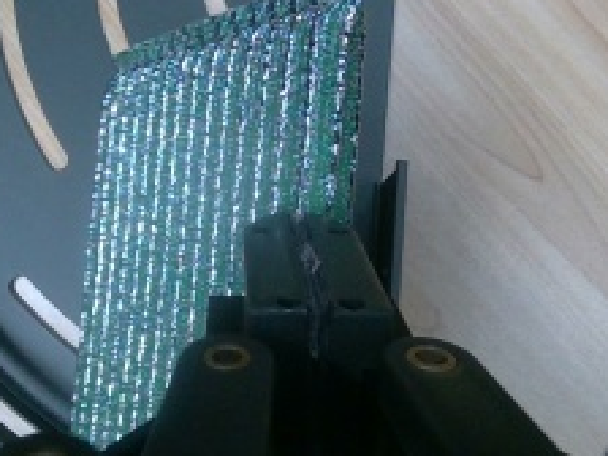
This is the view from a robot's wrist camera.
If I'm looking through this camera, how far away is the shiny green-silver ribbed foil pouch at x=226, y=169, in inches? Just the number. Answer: 5.9
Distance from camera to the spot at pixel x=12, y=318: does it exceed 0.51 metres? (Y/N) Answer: N
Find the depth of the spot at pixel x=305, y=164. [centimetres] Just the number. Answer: 12.7
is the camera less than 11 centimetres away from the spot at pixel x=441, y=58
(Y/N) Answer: N
